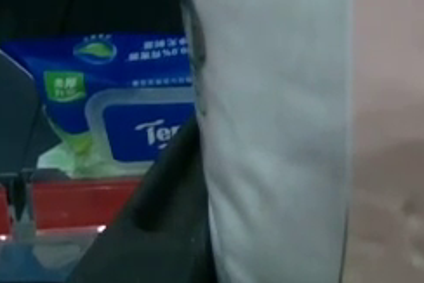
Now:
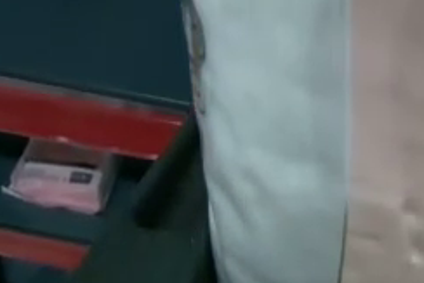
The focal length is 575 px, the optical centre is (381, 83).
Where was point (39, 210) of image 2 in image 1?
out of view
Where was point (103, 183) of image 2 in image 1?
out of view
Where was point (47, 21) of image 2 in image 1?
out of view
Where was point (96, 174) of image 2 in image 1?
out of view
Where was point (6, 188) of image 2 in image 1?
out of view
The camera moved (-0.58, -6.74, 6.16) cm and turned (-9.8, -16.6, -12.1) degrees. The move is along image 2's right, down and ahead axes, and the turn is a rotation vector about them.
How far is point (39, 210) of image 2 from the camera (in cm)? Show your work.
Match in image 1: out of view, so can't triangulate
Depth by eye ~ 74.9 cm
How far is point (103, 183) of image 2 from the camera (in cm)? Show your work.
Match in image 1: out of view, so can't triangulate
Depth by eye ~ 74.7 cm
